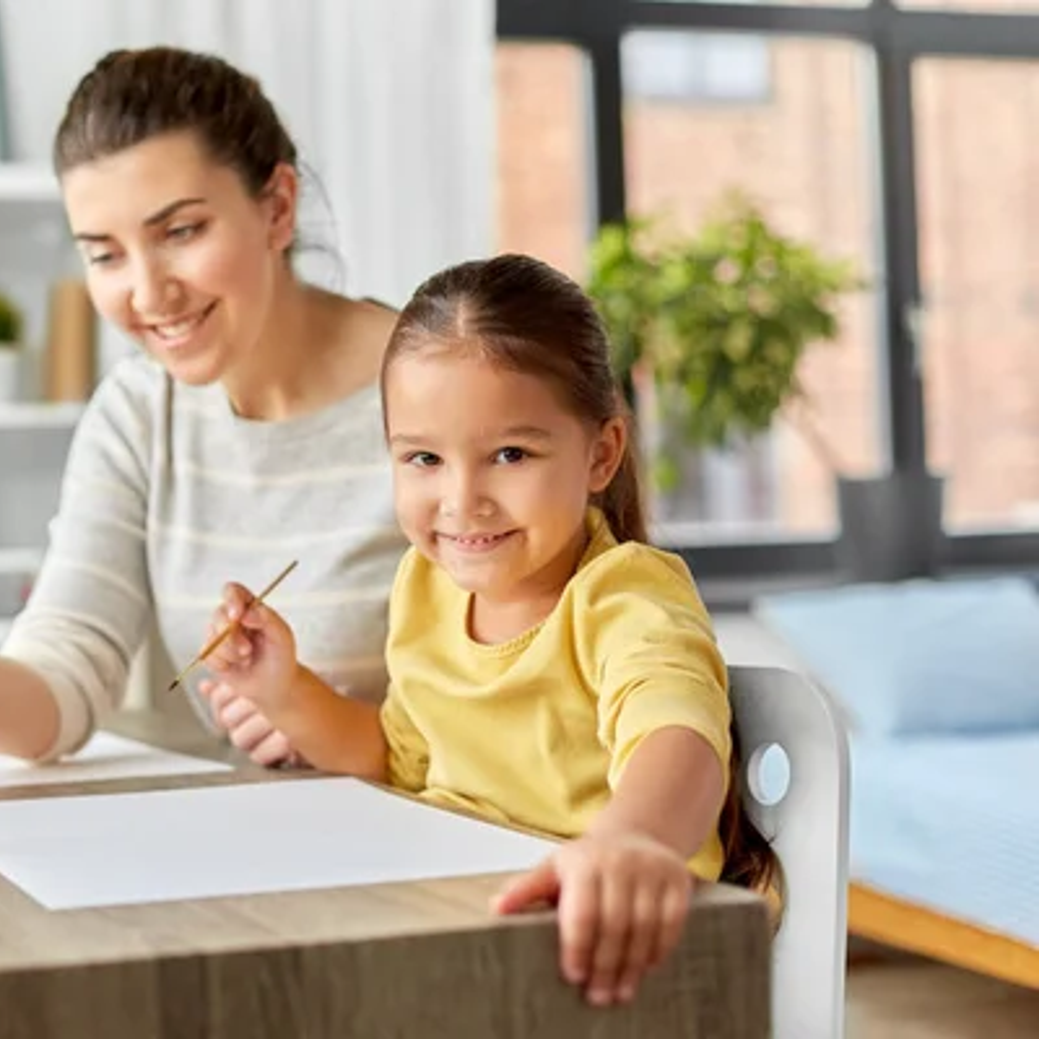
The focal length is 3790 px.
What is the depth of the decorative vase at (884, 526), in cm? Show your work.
Endpoints: (893, 473), (893, 581)
Physical size ≈ 16.6 cm
Size in the image = 581 − 473 = 108 px
Depth = focal length × physical size / size in the image = 3790 × 16.6 / 108 = 582.5 cm
